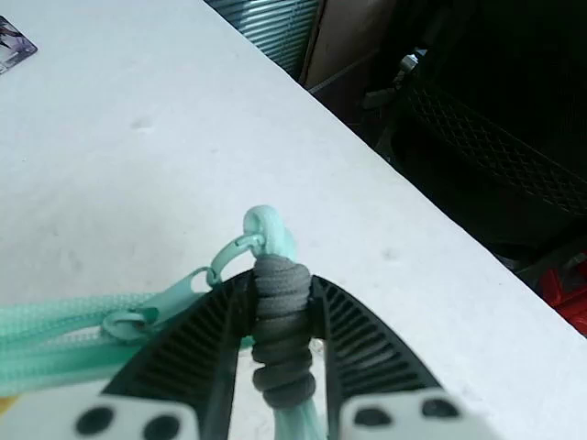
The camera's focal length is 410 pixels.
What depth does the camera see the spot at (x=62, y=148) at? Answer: That's 340 millimeters.
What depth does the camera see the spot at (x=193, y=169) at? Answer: That's 369 millimeters.
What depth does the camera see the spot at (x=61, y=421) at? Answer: That's 70 millimeters.
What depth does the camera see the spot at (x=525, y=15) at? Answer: That's 515 millimeters.
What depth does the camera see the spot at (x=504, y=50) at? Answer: That's 547 millimeters.
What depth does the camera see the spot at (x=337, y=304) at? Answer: That's 121 millimeters.
